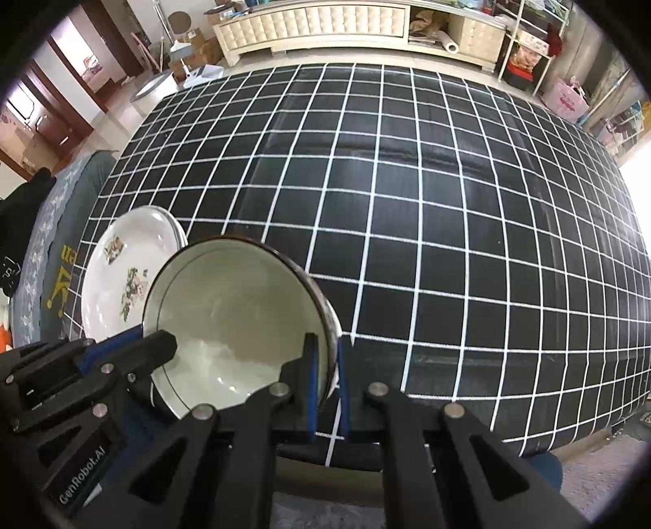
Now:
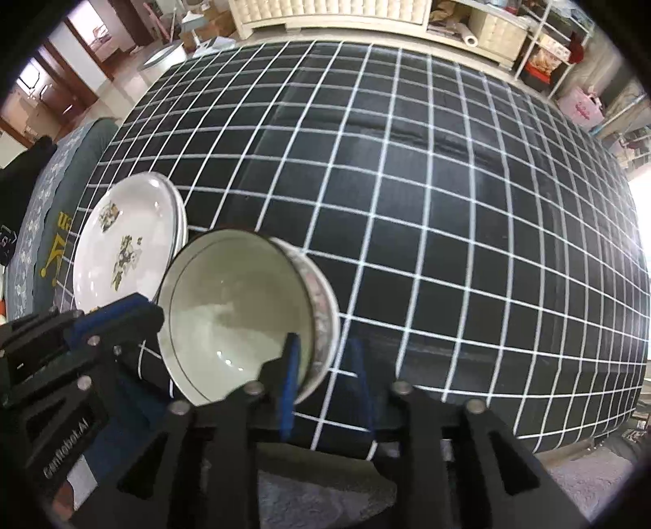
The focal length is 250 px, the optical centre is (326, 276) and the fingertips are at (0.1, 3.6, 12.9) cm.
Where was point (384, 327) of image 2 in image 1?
[388, 342]
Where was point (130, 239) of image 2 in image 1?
[136, 271]
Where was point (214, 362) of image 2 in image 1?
[217, 390]
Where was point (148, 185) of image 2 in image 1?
[150, 218]
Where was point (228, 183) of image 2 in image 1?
[228, 213]
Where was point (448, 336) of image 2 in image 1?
[452, 345]
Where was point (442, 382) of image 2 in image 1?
[450, 390]
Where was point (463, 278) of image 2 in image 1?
[462, 287]
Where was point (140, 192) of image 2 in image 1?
[143, 225]
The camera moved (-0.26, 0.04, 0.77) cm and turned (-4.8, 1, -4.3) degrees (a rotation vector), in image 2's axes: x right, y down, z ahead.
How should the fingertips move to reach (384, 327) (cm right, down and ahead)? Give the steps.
Same point in image 1: (388, 342)
Lens distortion: small
Without the rotation = (388, 342) rotated by (4.8, -1, 4.3) degrees = (378, 324)
Parallax in x = 378 - 384 = -6 px, too small to triangulate
Depth ≈ 20.0 cm
Right of the camera = (x - centre x) · depth / focal length = (384 - 326) · 20.0 / 250 = 4.6 cm
Down from the camera = (y - centre y) · depth / focal length = (327 - 276) · 20.0 / 250 = 4.1 cm
Offset = (right, down, depth) - fingertips = (4.6, 4.1, 20.0) - (0.1, 3.6, 12.9) = (4.5, 0.5, 7.1) cm
Between the fingers? no
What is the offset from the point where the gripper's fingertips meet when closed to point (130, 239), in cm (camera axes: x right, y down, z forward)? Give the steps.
Same point in image 1: (136, 271)
Lens distortion: too large to triangulate
Depth ≈ 21.1 cm
Right of the camera ≈ -21.8 cm
Down from the camera ≈ -4.1 cm
Offset = (right, down, depth) - fingertips = (-21.8, -4.1, 21.1) - (0.1, 3.6, 12.9) = (-21.9, -7.7, 8.2) cm
Between the fingers? no
